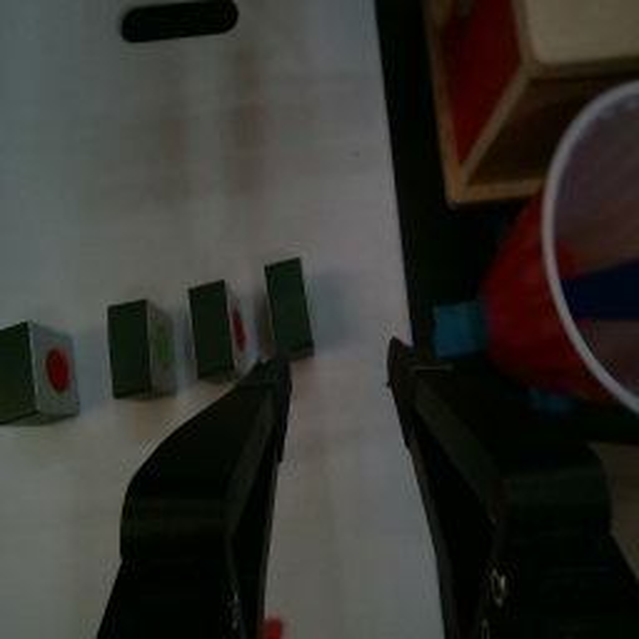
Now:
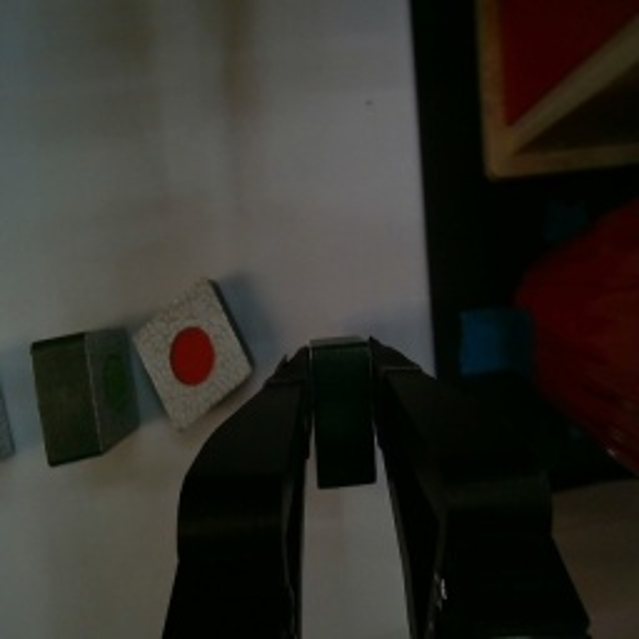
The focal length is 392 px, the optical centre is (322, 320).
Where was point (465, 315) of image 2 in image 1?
[437, 309]
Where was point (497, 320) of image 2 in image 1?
[463, 314]
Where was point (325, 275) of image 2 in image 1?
[327, 277]
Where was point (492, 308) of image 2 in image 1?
[458, 304]
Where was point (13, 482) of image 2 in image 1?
[75, 433]
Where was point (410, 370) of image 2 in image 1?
on the gripper
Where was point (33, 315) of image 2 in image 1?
[104, 303]
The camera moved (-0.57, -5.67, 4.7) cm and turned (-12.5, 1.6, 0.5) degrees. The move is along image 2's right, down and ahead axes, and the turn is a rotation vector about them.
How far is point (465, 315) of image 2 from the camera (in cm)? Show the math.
In image 1: (437, 309)
Lens distortion: small
Without the rotation = (437, 309) rotated by (12.5, -1.6, -0.5) degrees = (428, 221)
Disparity in y = 221 - 315 = -94 px
Pixels from centre = 221 - 320 = -99 px
Depth = (focal length × move down - pixels from centre × move ahead) / disparity = (392 × (-5.67) - (-99) × 4.7) / (-94) = (-2222.64 - (-465.3)) / (-94) = -1757.34 / (-94) = 18.7 cm
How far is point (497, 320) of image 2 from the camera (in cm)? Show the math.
In image 1: (463, 314)
Lens distortion: small
Without the rotation = (463, 314) rotated by (12.5, -1.6, -0.5) degrees = (454, 226)
Disparity in y = 226 - 320 = -94 px
Pixels from centre = 226 - 320 = -94 px
Depth = (focal length × move down - pixels from centre × move ahead) / disparity = (392 × (-5.67) - (-94) × 4.7) / (-94) = (-2222.64 - (-441.8)) / (-94) = -1780.84 / (-94) = 18.9 cm
